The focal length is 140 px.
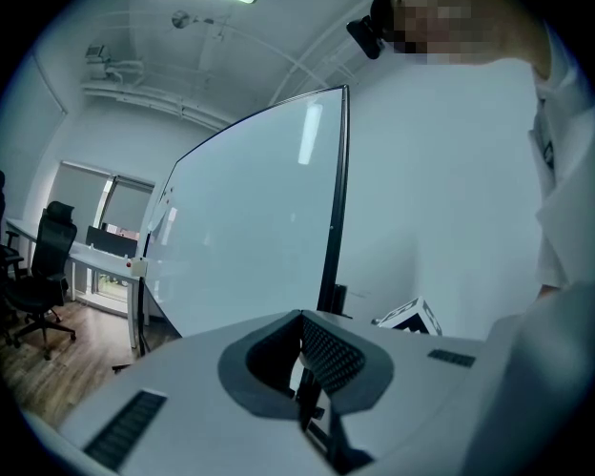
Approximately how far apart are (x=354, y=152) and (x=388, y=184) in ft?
1.41

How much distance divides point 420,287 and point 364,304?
27.0 centimetres

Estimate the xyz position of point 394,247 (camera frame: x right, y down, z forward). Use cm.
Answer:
(44.1, 4.4, 58.3)

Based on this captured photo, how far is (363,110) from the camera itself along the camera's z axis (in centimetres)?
90.3

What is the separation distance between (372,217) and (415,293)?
423mm

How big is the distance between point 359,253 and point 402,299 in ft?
1.01

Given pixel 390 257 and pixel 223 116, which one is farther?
pixel 223 116

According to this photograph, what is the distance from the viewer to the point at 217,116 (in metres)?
1.41

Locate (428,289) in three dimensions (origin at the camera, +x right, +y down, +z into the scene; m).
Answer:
(0.503, 0.199, 0.421)

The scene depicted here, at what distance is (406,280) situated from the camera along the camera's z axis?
502 millimetres

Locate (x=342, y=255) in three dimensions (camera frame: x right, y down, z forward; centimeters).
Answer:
(26.1, 9.9, 80.3)

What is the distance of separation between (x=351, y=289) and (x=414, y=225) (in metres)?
0.44

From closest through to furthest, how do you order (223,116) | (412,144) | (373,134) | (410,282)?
(410,282), (412,144), (373,134), (223,116)

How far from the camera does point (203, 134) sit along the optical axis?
1657mm

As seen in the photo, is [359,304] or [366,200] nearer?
[359,304]

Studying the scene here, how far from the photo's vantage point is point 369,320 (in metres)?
0.57

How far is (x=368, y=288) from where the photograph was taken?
24.95 inches

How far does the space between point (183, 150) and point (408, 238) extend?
264.8 cm

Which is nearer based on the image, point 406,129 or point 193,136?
point 406,129

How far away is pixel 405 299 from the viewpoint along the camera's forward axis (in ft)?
1.58

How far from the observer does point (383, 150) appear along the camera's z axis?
2.351ft

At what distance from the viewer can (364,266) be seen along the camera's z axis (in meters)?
0.68

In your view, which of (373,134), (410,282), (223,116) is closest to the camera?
(410,282)
